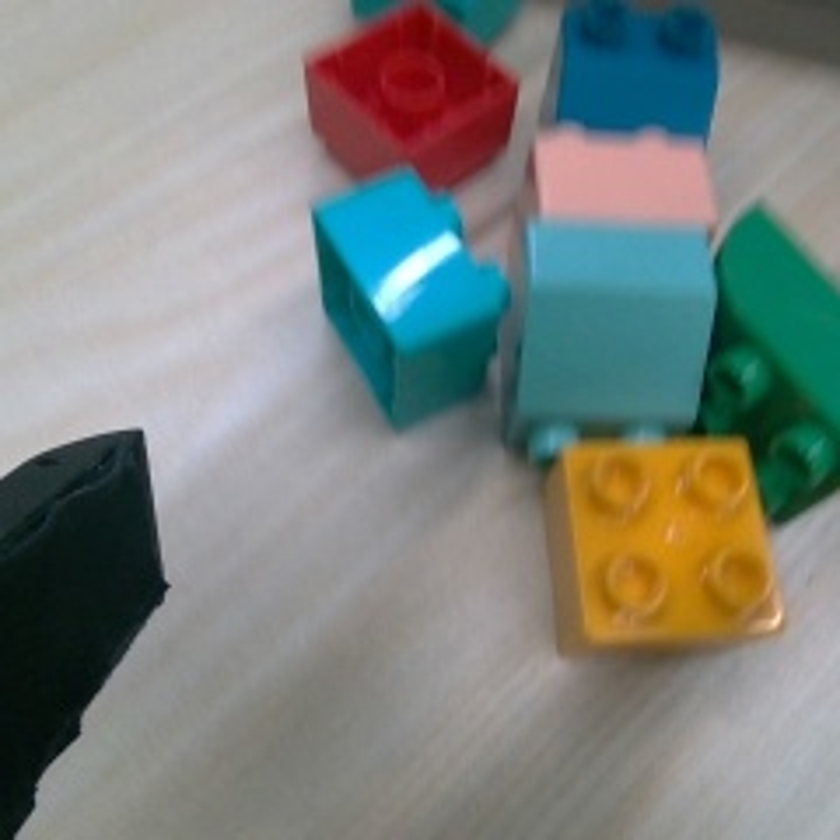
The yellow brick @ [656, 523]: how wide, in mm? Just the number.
34
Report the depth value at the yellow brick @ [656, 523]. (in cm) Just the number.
12.0
